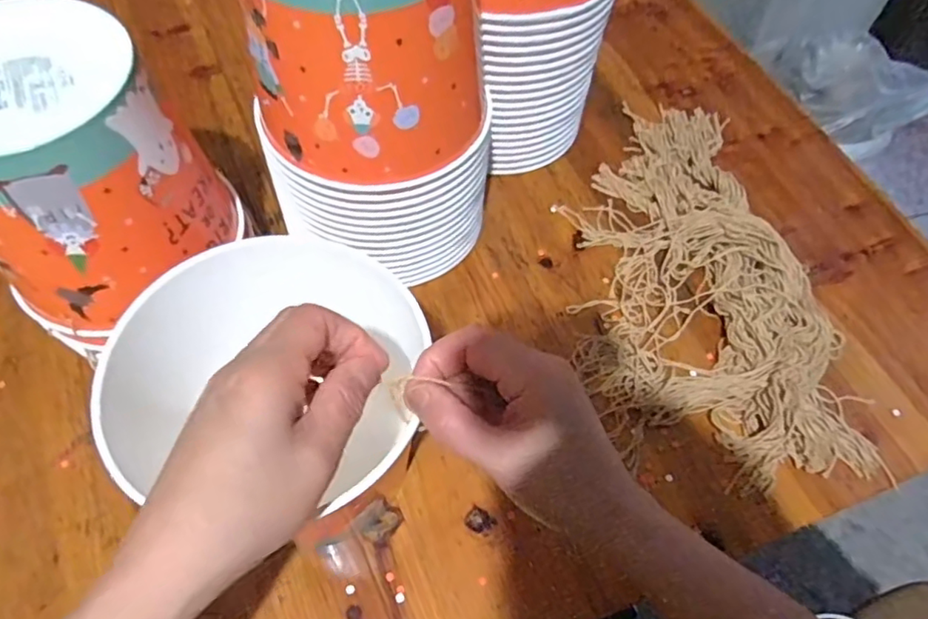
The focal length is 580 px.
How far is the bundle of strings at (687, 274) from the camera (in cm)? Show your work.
Opposite edges: (624, 104), (816, 473)
True size ≈ 34.8 cm
Apparent size = √((816 − 624)² + (473 − 104)²) = 416 px
Distance = focal length × true size ÷ apparent size = 580 × 34.8 ÷ 416 = 48.5 cm
